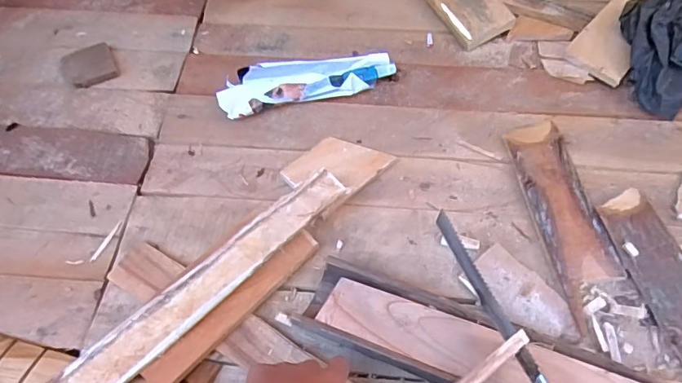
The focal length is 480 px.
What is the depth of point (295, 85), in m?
0.717
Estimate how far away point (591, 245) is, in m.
0.611
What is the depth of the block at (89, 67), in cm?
78.3
